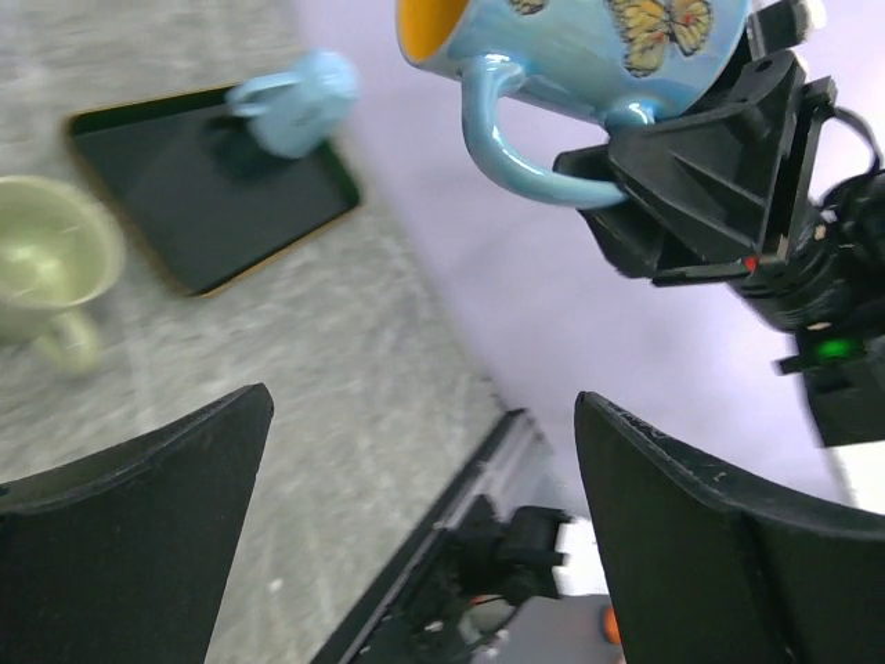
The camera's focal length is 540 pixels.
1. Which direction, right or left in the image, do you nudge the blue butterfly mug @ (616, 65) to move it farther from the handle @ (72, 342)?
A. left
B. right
B
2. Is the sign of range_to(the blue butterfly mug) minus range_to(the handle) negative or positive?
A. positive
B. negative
B
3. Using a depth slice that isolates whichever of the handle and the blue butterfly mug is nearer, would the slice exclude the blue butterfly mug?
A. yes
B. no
B
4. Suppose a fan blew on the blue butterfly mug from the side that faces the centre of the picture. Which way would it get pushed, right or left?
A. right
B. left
A
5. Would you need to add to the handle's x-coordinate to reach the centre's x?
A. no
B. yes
B
